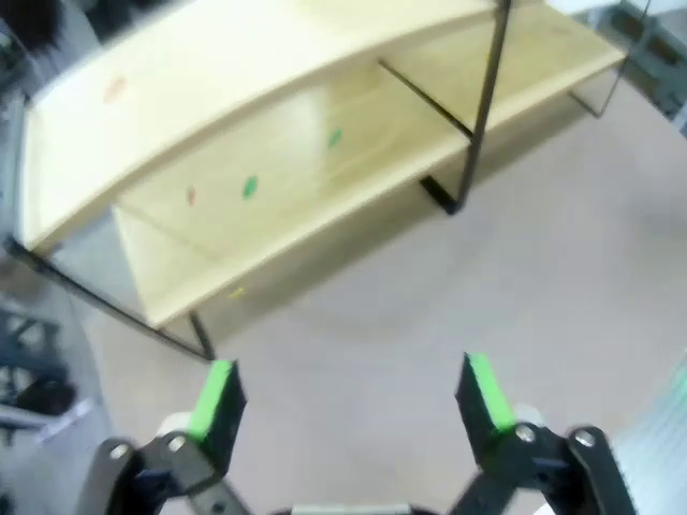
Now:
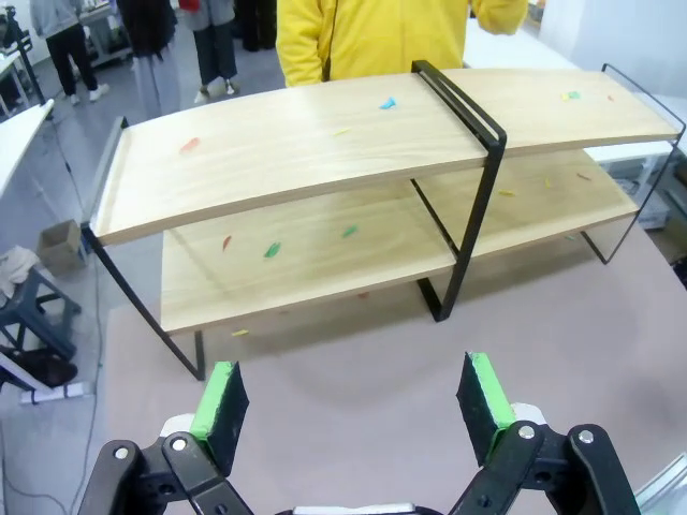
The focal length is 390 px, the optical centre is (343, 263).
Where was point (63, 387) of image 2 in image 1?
[70, 411]
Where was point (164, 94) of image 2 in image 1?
hidden
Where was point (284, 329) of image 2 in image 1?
[286, 274]
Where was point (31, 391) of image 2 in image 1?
[42, 427]
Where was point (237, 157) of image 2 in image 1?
[182, 76]
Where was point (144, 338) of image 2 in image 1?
[133, 338]
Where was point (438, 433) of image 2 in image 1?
[492, 338]
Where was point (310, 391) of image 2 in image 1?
[340, 334]
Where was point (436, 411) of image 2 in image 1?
[482, 314]
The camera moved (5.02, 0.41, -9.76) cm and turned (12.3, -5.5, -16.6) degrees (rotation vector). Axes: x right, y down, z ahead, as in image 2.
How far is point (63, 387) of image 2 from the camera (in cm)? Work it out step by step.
Match in image 1: (70, 411)
Lens distortion: too large to triangulate
Depth by eye ≈ 139.6 cm
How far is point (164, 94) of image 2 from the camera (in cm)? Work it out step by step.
Match in image 1: hidden, so can't triangulate
Depth by eye ≈ 237.7 cm
